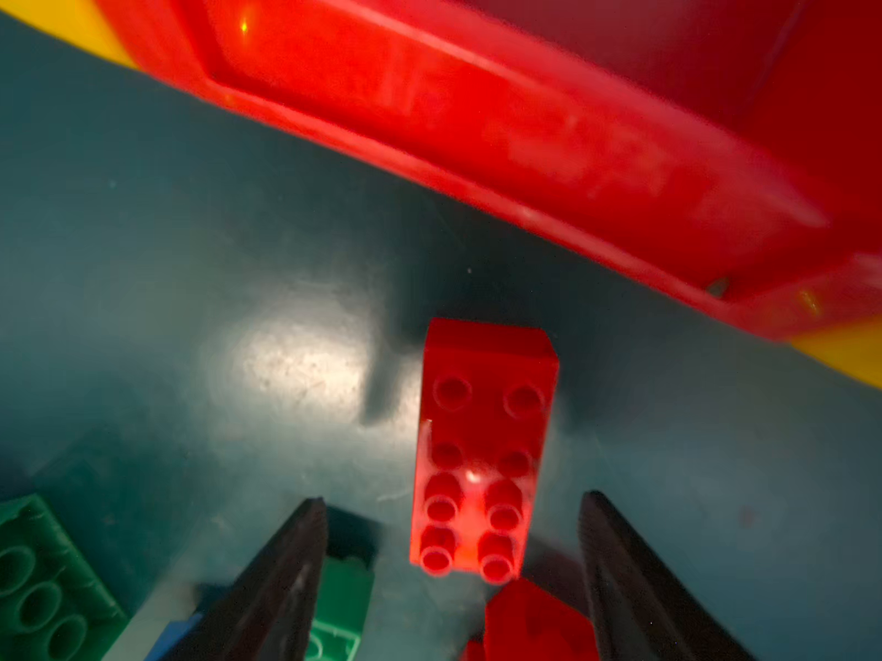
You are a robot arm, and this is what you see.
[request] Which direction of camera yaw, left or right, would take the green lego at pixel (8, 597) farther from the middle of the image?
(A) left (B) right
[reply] B
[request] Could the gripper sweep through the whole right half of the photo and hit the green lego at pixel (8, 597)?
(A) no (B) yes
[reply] A
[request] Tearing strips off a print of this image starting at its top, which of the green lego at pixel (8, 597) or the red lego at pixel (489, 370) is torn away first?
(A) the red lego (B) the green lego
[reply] A
